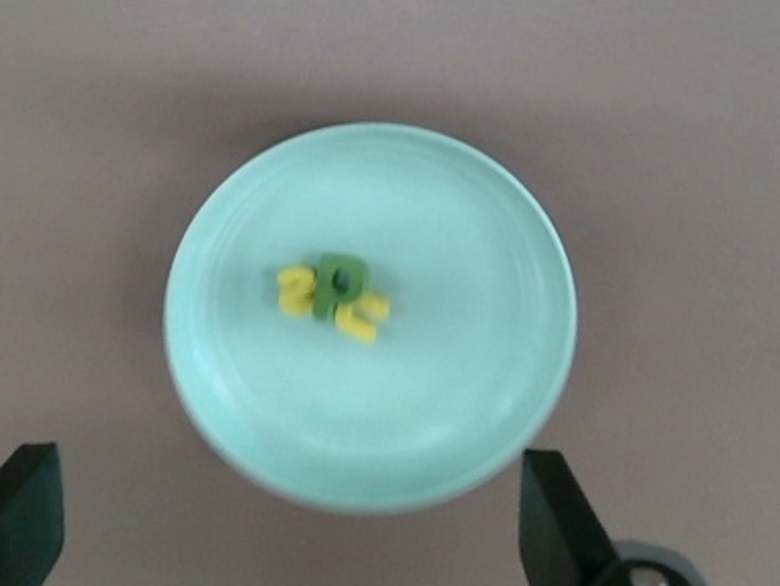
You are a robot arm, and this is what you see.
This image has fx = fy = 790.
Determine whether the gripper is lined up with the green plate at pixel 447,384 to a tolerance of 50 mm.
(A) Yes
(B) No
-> (B)
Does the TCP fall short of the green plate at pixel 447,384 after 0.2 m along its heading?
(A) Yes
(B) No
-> (A)
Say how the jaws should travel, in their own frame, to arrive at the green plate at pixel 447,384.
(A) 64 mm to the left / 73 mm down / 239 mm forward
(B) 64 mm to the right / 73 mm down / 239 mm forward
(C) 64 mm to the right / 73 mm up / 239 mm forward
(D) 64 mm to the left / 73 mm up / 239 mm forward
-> (B)
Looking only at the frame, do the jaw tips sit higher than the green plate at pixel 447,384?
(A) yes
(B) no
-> (B)
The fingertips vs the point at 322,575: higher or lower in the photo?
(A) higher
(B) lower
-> (A)
